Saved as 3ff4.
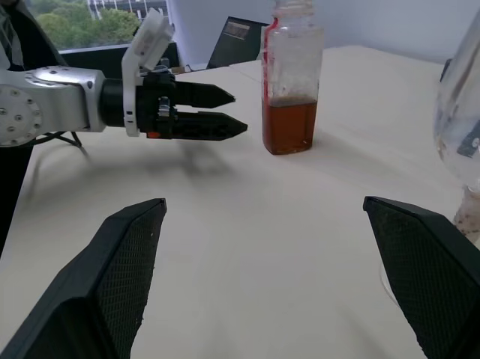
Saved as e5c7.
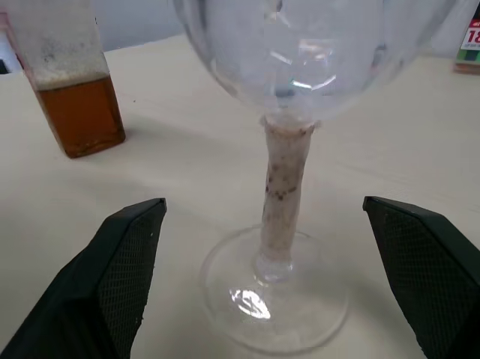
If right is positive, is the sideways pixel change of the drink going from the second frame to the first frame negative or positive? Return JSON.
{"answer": "positive"}

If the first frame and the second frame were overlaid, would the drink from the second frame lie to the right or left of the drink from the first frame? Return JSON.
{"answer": "left"}

